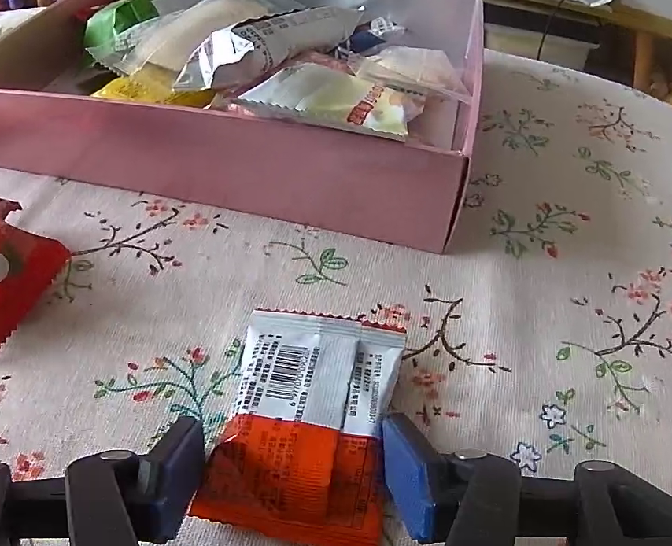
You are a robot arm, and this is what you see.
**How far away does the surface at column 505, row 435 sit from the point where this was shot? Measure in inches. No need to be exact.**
Roughly 7 in.

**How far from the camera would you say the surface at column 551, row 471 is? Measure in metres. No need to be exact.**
Roughly 0.16 m.

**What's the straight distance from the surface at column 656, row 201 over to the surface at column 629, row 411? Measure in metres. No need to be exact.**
Roughly 0.13 m.

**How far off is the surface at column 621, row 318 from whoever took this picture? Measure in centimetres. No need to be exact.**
Roughly 20 cm.

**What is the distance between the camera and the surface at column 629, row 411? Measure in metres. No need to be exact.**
Roughly 0.17 m.

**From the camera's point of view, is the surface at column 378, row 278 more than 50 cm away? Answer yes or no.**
No.

